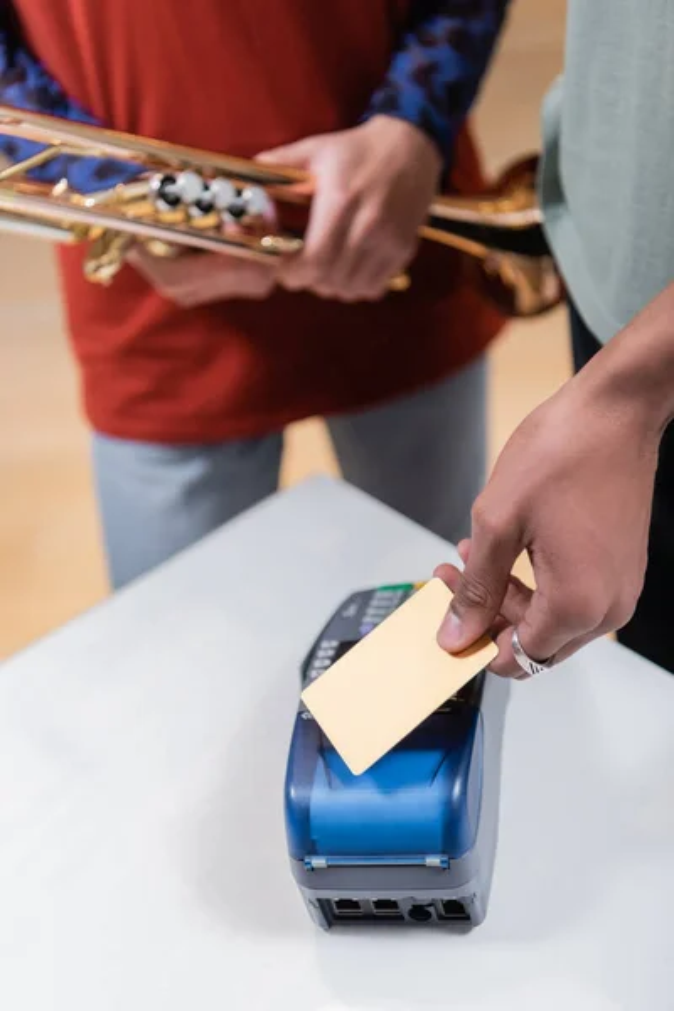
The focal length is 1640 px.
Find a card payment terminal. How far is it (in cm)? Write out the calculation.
Pixel: (396, 802)
Edge pixels: (393, 587), (400, 920)
Size in pixels = sqrt((400 - 393)^2 + (920 - 587)^2) = 333 px
Physical size: about 15.8 cm
Distance from the camera = focal length * physical size / size in pixels = 1640 * 15.8 / 333 = 77.8 cm
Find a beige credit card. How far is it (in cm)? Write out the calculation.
Pixel: (391, 679)
Edge pixels: (331, 742), (450, 600)
Size in pixels = sqrt((450 - 331)^2 + (742 - 600)^2) = 185 px
Physical size: about 8.8 cm
Distance from the camera = focal length * physical size / size in pixels = 1640 * 8.8 / 185 = 78.0 cm
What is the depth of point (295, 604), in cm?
98.3
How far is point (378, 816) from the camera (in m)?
0.760
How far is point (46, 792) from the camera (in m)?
0.892
